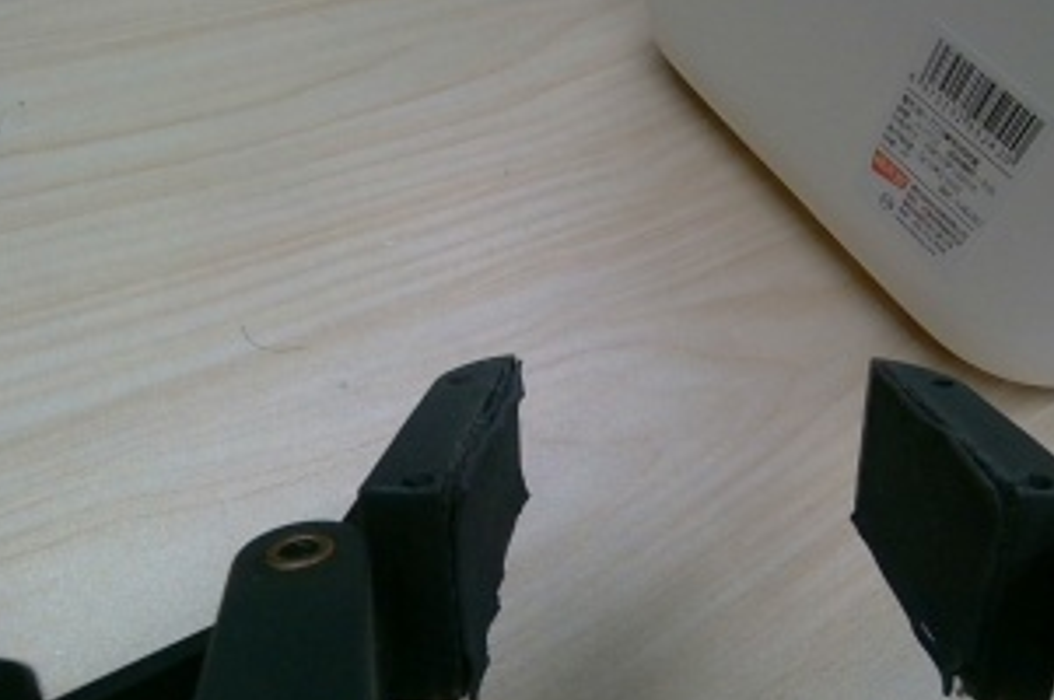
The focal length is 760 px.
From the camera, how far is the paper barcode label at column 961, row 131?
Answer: 0.135 m.
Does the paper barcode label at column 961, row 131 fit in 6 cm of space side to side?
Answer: Yep.
